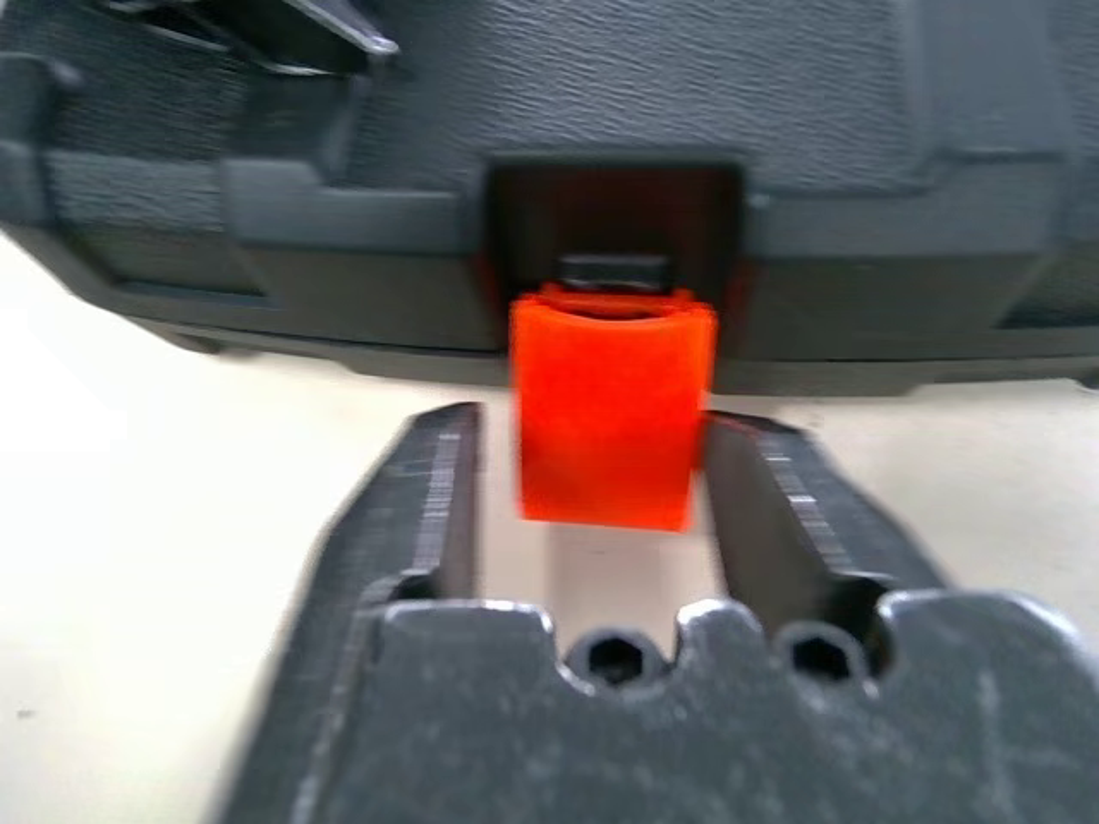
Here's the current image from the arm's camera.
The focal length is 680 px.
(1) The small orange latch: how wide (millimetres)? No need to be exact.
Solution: To fit around the small orange latch, the fingers should spread 29 mm.
